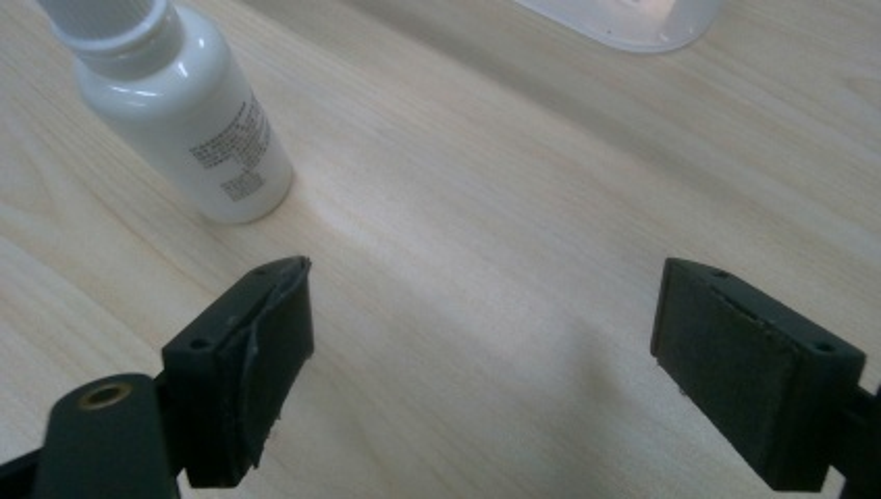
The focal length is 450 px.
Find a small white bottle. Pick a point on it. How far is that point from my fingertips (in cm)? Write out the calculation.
Where the fingertips would meet: pixel (475, 284), depth ~ 11.2 cm
Small white bottle: pixel (161, 77), depth ~ 8.7 cm
Ahead = object depth - fingertip depth = 8.7 - 11.2 = -2.5 cm
Right of the fingertips ~ -6.3 cm
Down from the fingertips ~ -4.2 cm
Total distance = sqrt(ahead**2 + right**2 + down**2) = sqrt((-2.5)**2 + (-6.3)**2 + (-4.2)**2) = 8.0 cm
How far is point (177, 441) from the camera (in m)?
0.063
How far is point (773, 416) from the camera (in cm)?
6.5
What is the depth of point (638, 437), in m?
0.115
